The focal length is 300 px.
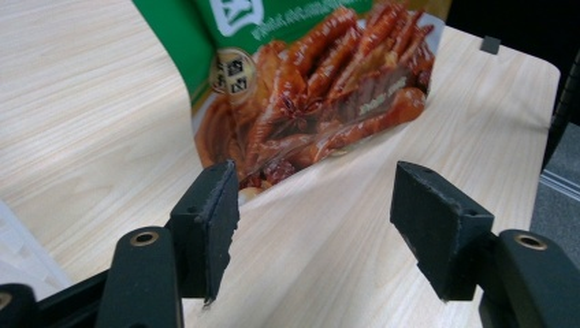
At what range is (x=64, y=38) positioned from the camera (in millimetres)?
304

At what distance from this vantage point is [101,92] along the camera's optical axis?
255 mm

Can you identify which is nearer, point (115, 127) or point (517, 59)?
point (115, 127)

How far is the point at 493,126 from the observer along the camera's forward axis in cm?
27.3

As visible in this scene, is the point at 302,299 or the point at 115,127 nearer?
the point at 302,299

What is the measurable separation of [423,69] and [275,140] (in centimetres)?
14.2

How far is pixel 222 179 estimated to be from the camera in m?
0.09

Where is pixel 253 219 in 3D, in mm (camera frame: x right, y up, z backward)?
(-23, -35, -189)

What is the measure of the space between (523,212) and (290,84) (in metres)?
0.19

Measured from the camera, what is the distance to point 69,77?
0.868 feet

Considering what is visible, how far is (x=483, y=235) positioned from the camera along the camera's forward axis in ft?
0.23

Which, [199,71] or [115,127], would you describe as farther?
[115,127]

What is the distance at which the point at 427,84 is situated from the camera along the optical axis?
0.823ft

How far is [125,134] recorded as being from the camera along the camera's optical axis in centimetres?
22.6

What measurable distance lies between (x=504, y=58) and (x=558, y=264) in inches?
16.02

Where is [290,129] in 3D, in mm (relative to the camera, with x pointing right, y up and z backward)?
(0, 22, -183)

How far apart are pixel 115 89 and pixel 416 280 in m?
0.28

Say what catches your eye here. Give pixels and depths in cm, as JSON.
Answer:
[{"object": "packet", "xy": [308, 88], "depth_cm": 17.4}]
